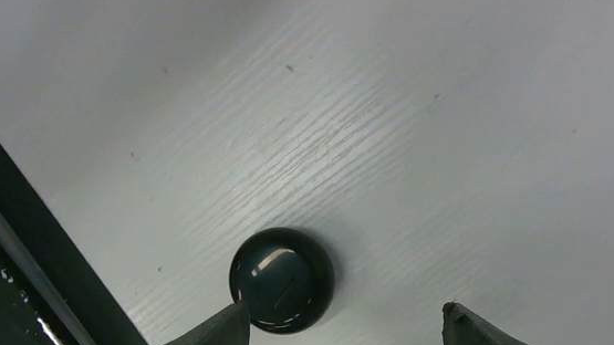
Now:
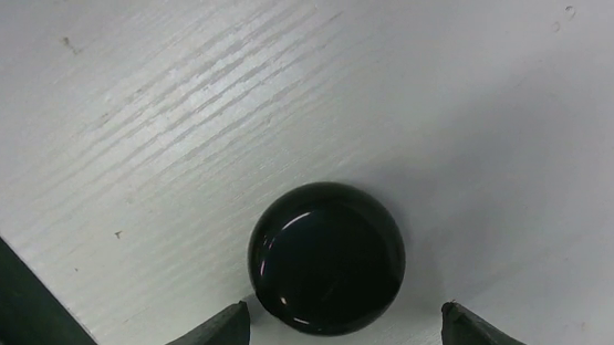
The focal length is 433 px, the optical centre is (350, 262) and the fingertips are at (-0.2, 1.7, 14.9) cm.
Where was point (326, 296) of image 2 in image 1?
[277, 303]
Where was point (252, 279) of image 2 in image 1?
[233, 291]
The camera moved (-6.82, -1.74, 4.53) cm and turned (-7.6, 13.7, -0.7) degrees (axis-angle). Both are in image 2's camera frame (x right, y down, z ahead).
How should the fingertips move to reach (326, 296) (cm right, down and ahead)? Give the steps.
In image 1: (277, 303)
Lens distortion: small
Without the rotation = (277, 303) rotated by (7.6, -13.7, 0.7) degrees = (164, 244)
Parallax in x = 164 - 326 = -162 px
Pixels from centre = 164 - 350 = -186 px
Depth = (focal length * move right - pixels from centre * move ahead) / parallax = (433 * (-6.82) - (-186) * 4.53) / (-162) = (-2953.06 - (-842.58)) / (-162) = -2110.48 / (-162) = 13.0 cm
Right of the camera = (x - centre x) * depth / focal length = (326 - 350) * 13.0 / 433 = -0.7 cm
Down from the camera = (y - centre y) * depth / focal length = (296 - 262) * 13.0 / 433 = 1.0 cm
From the fingertips = (right, down, depth) - fingertips = (-0.7, 1.0, 13.0) - (-0.2, 1.7, 14.9) = (-0.5, -0.7, -1.9) cm
Between the fingers? no
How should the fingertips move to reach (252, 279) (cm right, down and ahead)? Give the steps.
In image 1: (233, 291)
Lens distortion: small
Without the rotation = (233, 291) rotated by (7.6, -13.7, 0.7) degrees = (112, 231)
Parallax in x = 112 - 252 = -140 px
Pixels from centre = 112 - 350 = -238 px
Depth = (focal length * move right - pixels from centre * move ahead) / parallax = (433 * (-6.82) - (-238) * 4.53) / (-140) = (-2953.06 - (-1078.14)) / (-140) = -1874.92 / (-140) = 13.4 cm
Right of the camera = (x - centre x) * depth / focal length = (252 - 350) * 13.4 / 433 = -3.0 cm
Down from the camera = (y - centre y) * depth / focal length = (279 - 262) * 13.4 / 433 = 0.5 cm
From the fingertips = (right, down, depth) - fingertips = (-3.0, 0.5, 13.4) - (-0.2, 1.7, 14.9) = (-2.8, -1.2, -1.5) cm
Between the fingers? no
